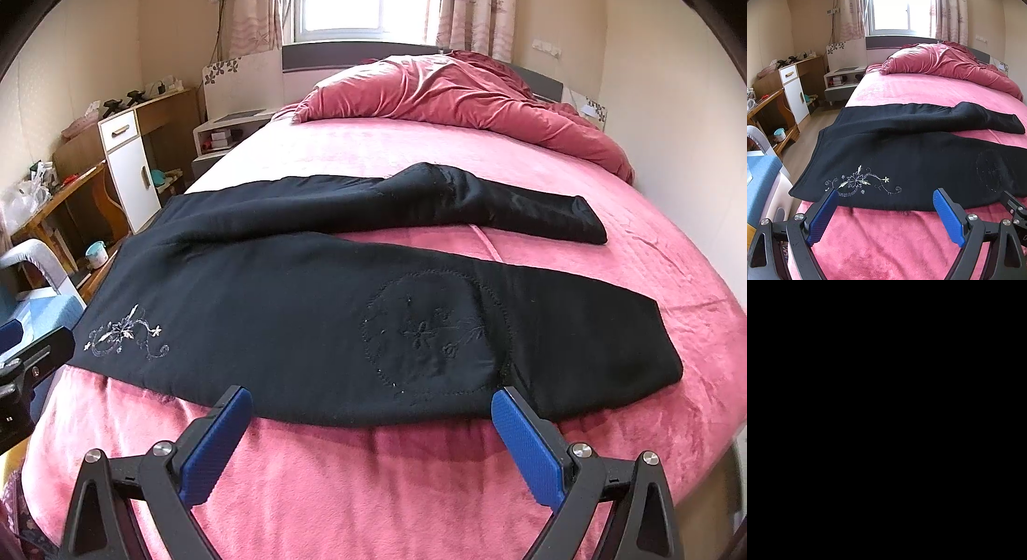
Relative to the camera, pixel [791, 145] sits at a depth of one hundred seven centimetres.
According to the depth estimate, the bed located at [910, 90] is sixty-nine centimetres from the camera.
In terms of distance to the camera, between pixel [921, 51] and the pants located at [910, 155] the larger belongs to pixel [921, 51].
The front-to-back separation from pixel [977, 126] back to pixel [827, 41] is one hundred three centimetres.
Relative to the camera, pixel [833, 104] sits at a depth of one hundred seventy-two centimetres.
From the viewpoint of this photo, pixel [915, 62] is ninety-seven centimetres away.
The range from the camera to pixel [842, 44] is one hundred thirty-nine centimetres.
